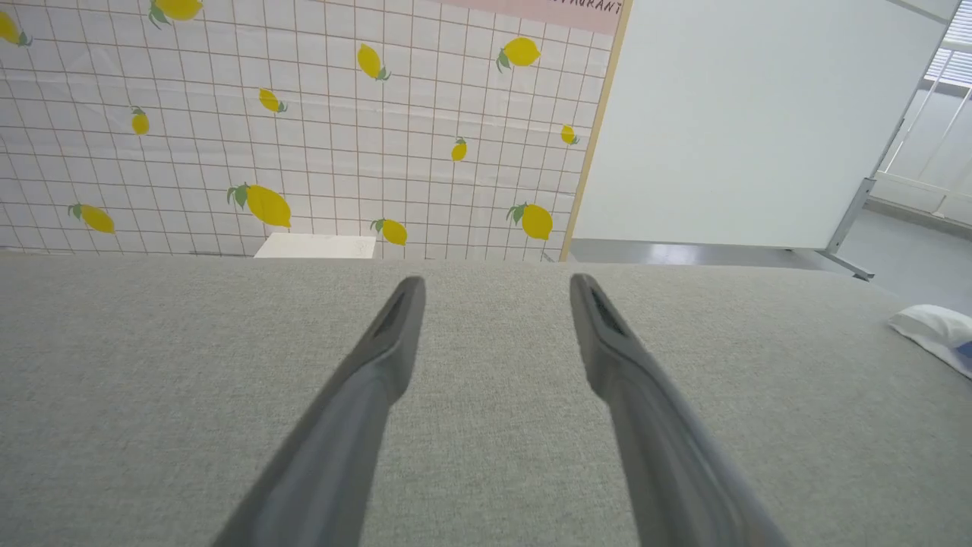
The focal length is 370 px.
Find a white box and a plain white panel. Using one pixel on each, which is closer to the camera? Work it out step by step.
White box: pixel (314, 246), depth ≈ 78.8 cm
Plain white panel: pixel (744, 114), depth ≈ 104.0 cm
Comparison: 78.8 < 104.0
Closer: white box
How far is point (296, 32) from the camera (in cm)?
63.5
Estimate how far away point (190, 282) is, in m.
0.280
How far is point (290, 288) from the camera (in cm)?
28.7
